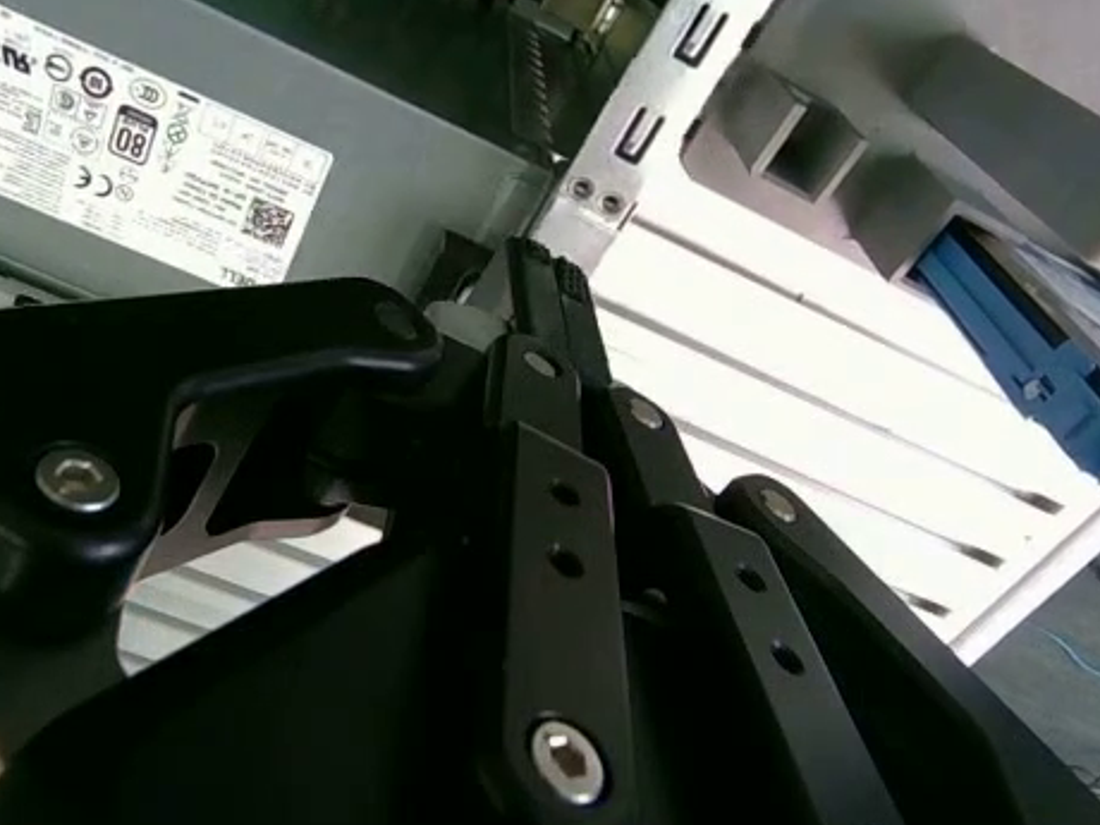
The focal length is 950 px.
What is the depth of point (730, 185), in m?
0.368
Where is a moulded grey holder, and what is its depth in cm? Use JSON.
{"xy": [790, 137], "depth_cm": 34.3}
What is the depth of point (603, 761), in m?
0.065
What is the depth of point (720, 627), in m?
0.086
